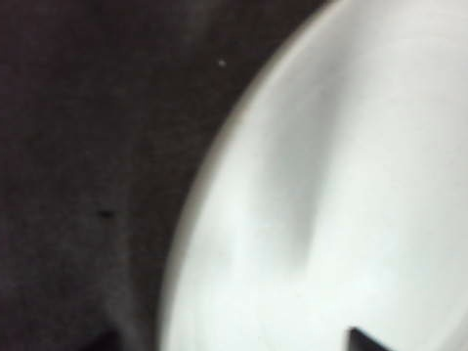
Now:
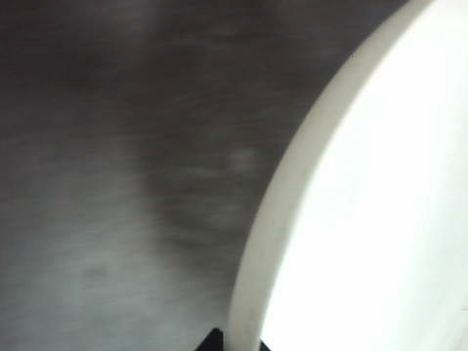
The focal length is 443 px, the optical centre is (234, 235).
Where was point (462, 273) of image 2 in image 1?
out of view
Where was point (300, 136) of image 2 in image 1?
moved
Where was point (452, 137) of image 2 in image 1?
out of view
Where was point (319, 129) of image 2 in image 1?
moved
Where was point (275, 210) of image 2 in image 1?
moved
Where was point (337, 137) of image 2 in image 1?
moved
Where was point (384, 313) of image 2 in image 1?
out of view
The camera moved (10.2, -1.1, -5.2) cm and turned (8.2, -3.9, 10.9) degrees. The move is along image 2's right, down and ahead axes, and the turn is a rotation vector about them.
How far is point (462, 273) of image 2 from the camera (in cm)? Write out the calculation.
Same point in image 1: out of view, so can't triangulate
Estimated depth ≈ 21.3 cm
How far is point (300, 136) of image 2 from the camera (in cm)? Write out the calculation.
Same point in image 1: it moved, so can't triangulate
Estimated depth ≈ 8.3 cm
